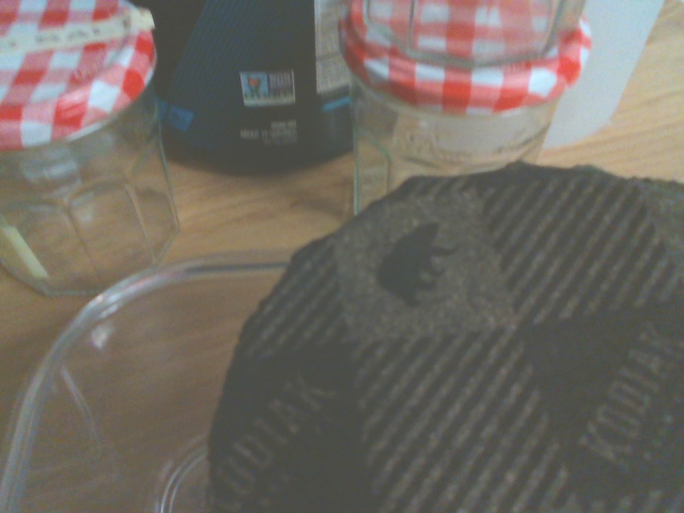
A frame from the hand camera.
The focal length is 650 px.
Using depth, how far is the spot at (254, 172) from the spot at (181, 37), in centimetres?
roughly 6 cm
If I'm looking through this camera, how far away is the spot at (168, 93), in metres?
Close to 0.25 m.
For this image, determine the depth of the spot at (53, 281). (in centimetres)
Roughly 23 cm.
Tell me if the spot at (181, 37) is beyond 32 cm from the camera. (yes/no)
no
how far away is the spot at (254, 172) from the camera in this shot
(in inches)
Around 11 in.
